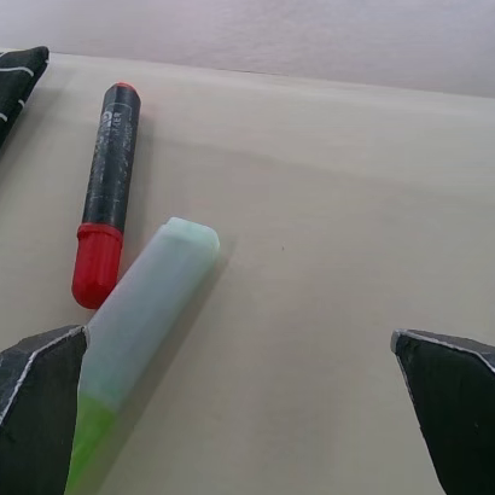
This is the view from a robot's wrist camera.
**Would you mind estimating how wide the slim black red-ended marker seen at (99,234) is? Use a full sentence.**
In reality, the slim black red-ended marker seen at (99,234) is 1.7 centimeters wide.

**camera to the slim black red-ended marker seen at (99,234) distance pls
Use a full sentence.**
From the lens, the slim black red-ended marker seen at (99,234) is about 19.8 centimeters away.

